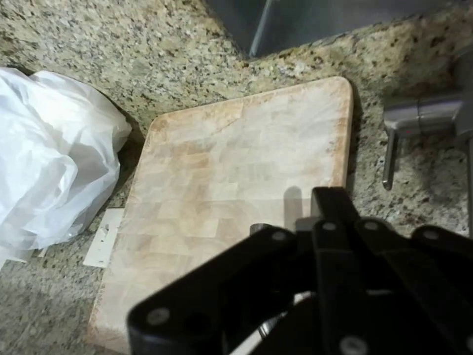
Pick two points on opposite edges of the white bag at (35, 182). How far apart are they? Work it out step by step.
True span ≈ 30.5 cm
Endpoints: (17, 248), (65, 77)
Apparent span = √((65 - 17)² + (248 - 77)²) = 178 px
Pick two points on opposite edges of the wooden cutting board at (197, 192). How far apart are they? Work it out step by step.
True span ≈ 43.7 cm
Endpoints: (110, 259), (346, 80)
Apparent span = √((346 - 110)² + (259 - 80)²) = 296 px
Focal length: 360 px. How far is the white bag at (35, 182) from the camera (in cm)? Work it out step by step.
Depth = focal length × true span / apparent span = 360 × 30.5 / 178 = 61.7 cm
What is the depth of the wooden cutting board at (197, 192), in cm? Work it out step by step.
Depth = focal length × true span / apparent span = 360 × 43.7 / 296 = 53.1 cm
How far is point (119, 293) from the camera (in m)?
0.523
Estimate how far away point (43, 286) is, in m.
0.704
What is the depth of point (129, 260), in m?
0.540
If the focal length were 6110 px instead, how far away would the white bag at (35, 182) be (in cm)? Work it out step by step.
Depth = focal length × true span / apparent span = 6110 × 30.5 / 178 = 1046.9 cm
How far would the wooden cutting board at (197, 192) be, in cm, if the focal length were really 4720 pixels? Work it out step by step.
Depth = focal length × true span / apparent span = 4720 × 43.7 / 296 = 696.8 cm
